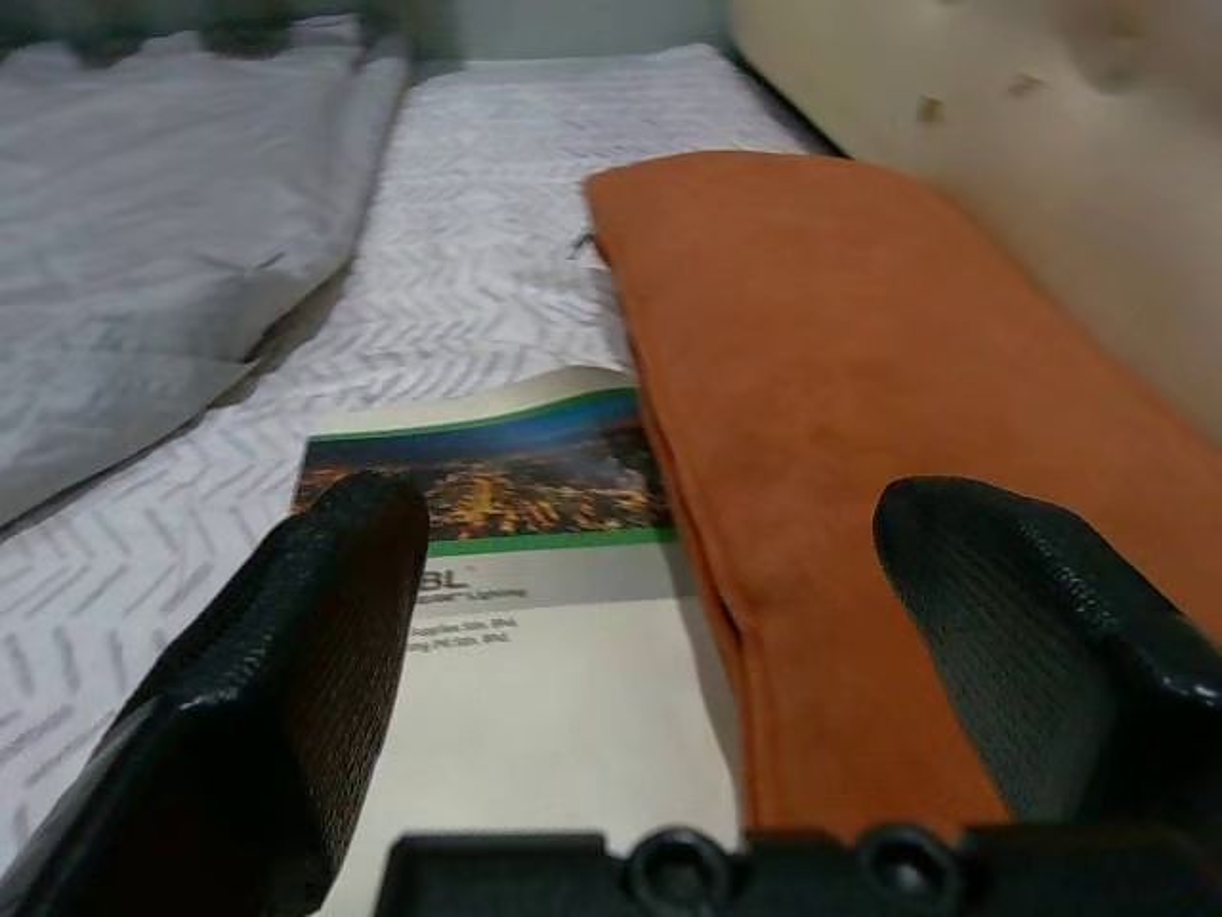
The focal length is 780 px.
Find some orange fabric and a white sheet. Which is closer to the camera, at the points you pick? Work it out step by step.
Orange fabric: at (837, 342), depth: about 31.1 cm
White sheet: at (468, 295), depth: about 53.1 cm
Comparison: 31.1 < 53.1
Closer to the camera: orange fabric
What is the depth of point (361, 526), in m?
0.081
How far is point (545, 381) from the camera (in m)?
0.449
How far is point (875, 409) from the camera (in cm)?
27.9
